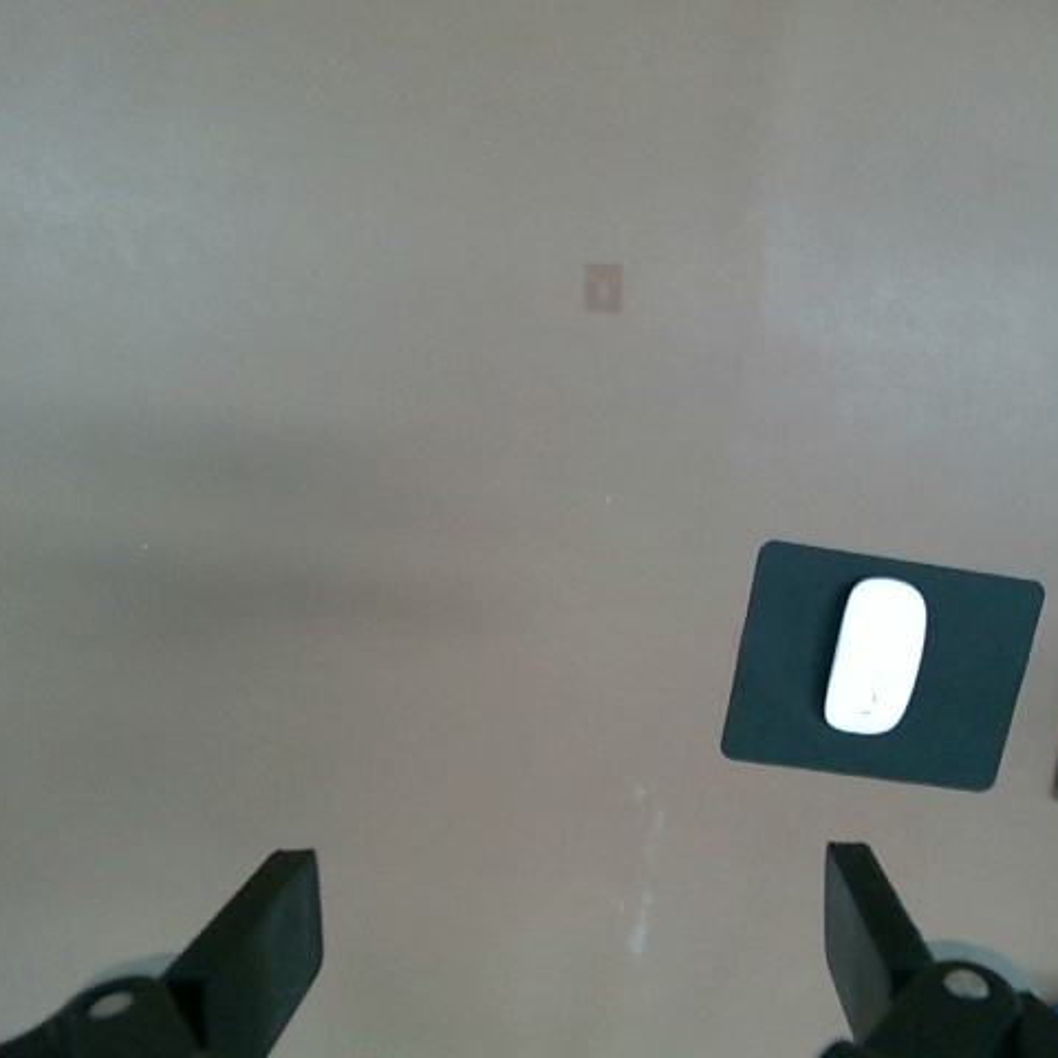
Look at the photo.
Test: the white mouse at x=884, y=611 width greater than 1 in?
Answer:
Yes.
